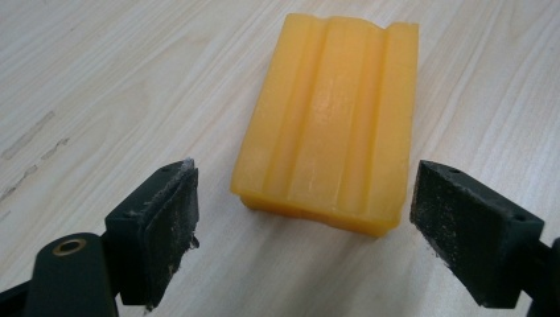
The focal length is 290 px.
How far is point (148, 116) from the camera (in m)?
0.179
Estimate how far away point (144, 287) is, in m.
0.066
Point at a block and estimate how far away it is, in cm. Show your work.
Location: (321, 168)
Edge pixels: (257, 99), (409, 133)
Apparent size = √((409 - 257)² + (133 - 99)²) = 156 px
Actual size ≈ 7.0 cm
Depth = focal length · actual size / apparent size = 290 · 7.0 / 156 = 13.0 cm
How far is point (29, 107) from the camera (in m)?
0.193
